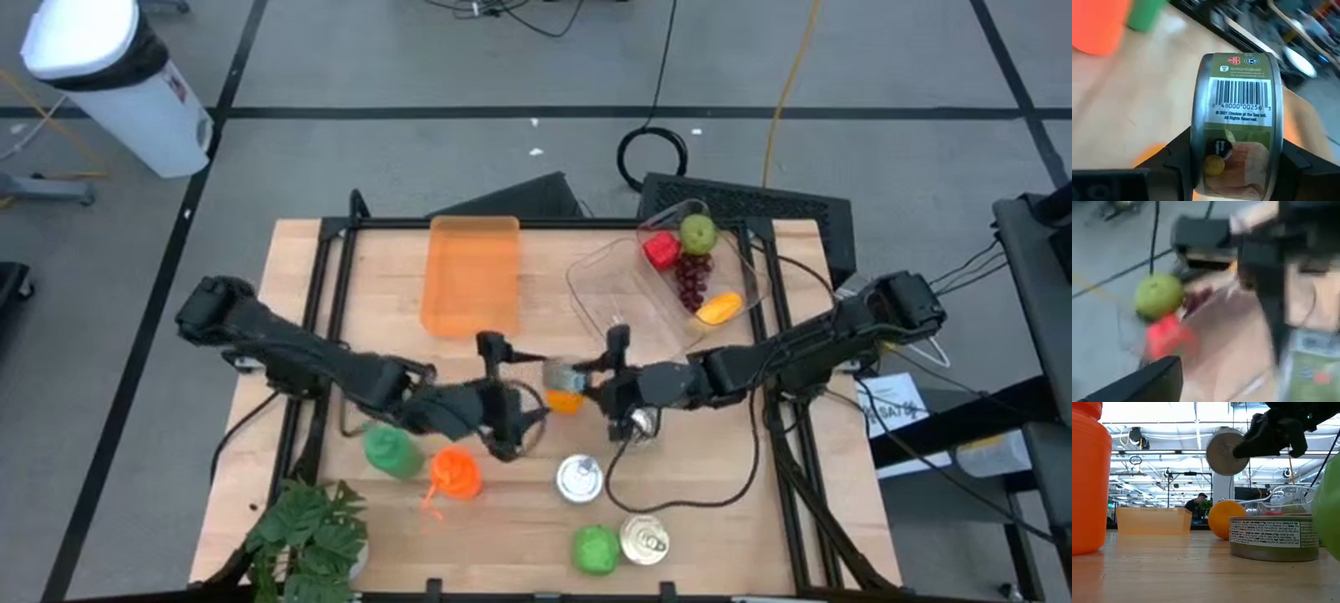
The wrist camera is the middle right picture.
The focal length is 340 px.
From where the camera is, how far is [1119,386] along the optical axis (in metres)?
0.085

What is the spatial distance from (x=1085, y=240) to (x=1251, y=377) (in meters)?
4.907

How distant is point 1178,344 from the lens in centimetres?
51.7

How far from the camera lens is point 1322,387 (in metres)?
0.147

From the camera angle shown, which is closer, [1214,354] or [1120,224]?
[1214,354]

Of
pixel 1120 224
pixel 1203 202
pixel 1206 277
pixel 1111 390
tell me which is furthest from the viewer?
pixel 1120 224

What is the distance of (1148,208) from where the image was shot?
4194mm

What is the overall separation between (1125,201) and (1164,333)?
4.166 m

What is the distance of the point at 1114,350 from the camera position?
2.485 m

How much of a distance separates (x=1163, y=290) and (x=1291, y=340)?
41.0cm

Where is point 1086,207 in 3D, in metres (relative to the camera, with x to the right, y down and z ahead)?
(-1.674, -1.336, 5.226)

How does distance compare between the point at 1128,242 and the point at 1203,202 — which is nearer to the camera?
the point at 1203,202

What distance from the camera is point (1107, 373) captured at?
2356mm

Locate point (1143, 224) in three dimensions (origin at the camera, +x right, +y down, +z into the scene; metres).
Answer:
(-0.663, -0.849, 3.949)

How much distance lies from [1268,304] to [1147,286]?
0.404 metres

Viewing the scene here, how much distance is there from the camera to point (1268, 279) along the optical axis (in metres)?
0.189

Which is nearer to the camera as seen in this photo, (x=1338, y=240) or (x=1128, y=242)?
(x=1338, y=240)

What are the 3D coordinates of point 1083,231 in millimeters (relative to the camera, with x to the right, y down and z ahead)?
(-1724, -1016, 5291)

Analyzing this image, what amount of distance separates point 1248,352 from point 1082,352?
2.506 m

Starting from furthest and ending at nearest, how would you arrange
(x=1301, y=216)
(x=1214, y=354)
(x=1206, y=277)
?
(x=1206, y=277)
(x=1214, y=354)
(x=1301, y=216)

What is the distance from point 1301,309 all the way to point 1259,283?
295mm

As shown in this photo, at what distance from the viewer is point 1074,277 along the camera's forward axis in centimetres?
418.8

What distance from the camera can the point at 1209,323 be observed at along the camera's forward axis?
514 millimetres
